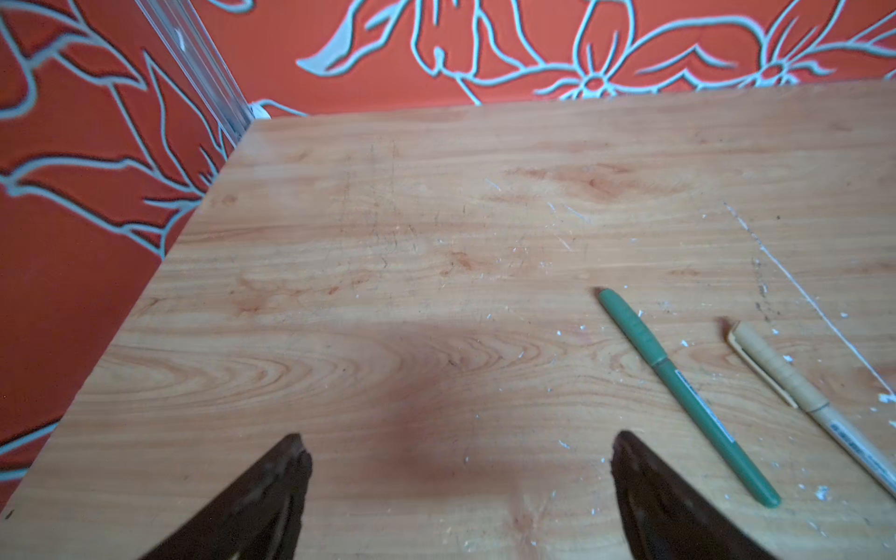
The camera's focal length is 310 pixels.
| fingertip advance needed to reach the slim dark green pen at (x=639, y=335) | 11 centimeters. |
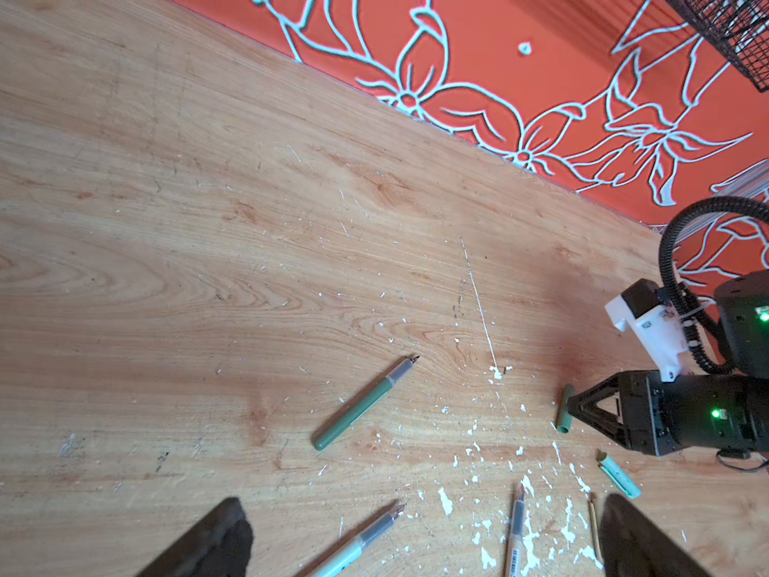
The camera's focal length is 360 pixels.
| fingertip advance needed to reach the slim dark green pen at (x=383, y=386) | 19 centimeters. |
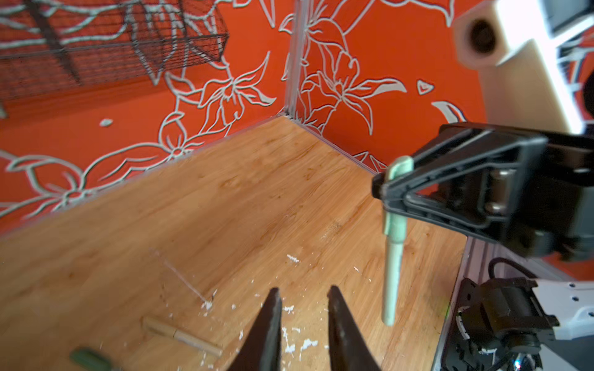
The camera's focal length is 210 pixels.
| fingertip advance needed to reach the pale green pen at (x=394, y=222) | 6 centimeters. |
